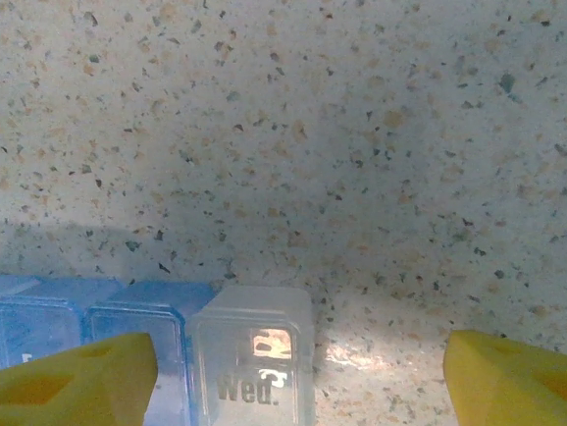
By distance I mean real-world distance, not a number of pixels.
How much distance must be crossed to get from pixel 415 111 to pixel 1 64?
0.121 m

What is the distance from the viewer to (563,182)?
3.53 inches

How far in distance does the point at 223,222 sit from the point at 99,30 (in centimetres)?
6.4

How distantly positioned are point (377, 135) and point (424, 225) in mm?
26

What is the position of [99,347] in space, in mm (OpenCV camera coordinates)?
(-39, 29, 82)

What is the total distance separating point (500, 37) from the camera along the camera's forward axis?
0.087 m

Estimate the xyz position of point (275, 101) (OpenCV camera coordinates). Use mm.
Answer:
(-2, -29, 101)

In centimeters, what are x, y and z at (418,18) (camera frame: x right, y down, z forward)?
(3.2, -4.7, 9.0)

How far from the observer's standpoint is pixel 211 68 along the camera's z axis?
0.102 meters

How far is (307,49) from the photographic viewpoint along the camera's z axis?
0.096 m

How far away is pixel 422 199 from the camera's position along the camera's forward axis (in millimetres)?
97

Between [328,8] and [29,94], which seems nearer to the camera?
[328,8]

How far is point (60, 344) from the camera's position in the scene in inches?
4.10

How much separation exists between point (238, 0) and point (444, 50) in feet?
0.174

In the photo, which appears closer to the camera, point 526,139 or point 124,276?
point 526,139

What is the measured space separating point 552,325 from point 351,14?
0.094 m

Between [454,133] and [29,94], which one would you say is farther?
[29,94]

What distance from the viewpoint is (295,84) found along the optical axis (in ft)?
0.323

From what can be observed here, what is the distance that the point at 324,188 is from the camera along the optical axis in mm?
102

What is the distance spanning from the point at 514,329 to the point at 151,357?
0.092 meters

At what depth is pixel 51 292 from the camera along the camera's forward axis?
0.110 m
